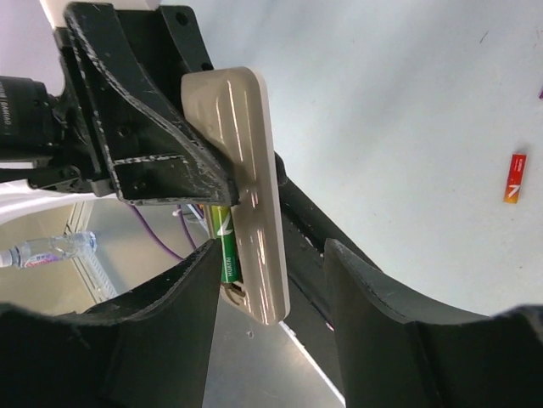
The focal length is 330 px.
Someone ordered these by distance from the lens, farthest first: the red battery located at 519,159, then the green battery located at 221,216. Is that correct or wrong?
correct

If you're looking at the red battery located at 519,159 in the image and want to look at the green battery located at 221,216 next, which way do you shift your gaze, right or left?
left

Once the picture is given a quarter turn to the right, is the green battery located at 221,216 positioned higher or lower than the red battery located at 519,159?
higher

